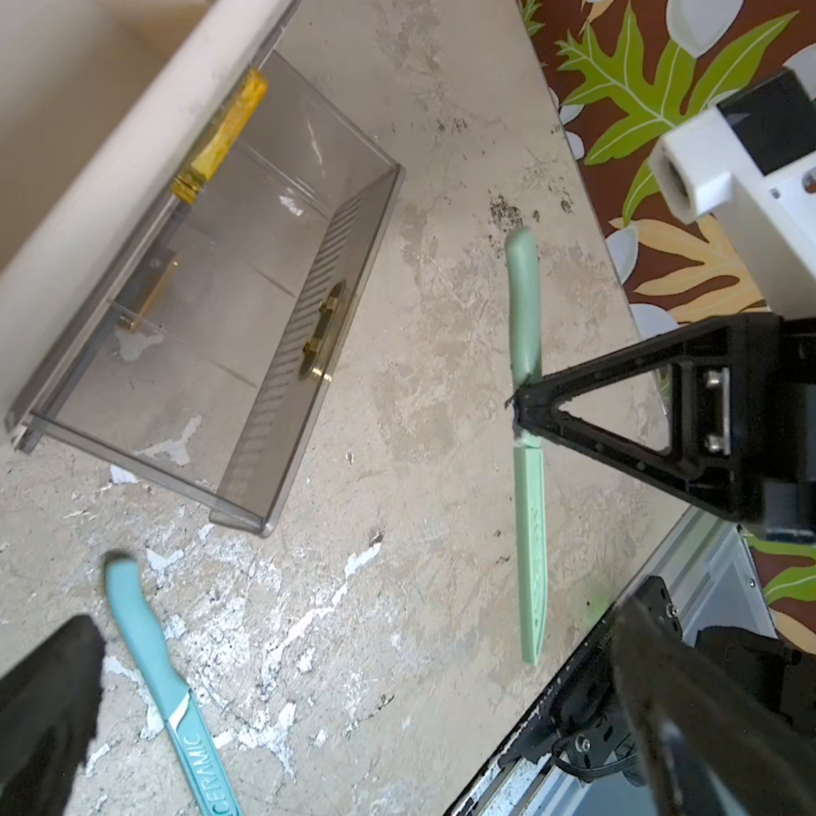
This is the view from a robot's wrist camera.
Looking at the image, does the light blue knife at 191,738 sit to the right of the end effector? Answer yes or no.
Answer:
No
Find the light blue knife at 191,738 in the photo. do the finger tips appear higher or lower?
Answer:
Higher
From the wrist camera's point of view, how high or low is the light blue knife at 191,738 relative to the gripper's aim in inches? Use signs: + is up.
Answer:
-9.3
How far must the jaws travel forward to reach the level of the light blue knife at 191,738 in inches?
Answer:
4.4
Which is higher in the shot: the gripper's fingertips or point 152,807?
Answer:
The gripper's fingertips
